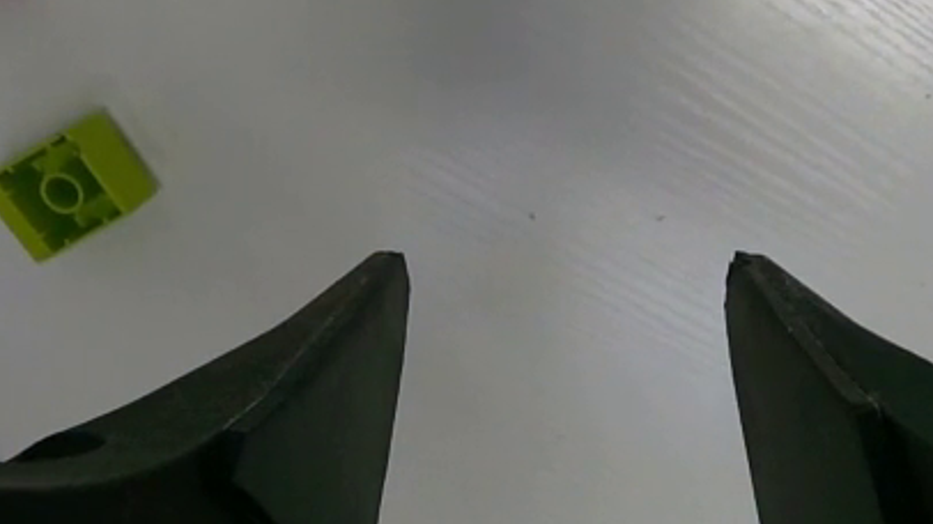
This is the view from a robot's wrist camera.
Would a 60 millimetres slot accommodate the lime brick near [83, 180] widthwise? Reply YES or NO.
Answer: YES
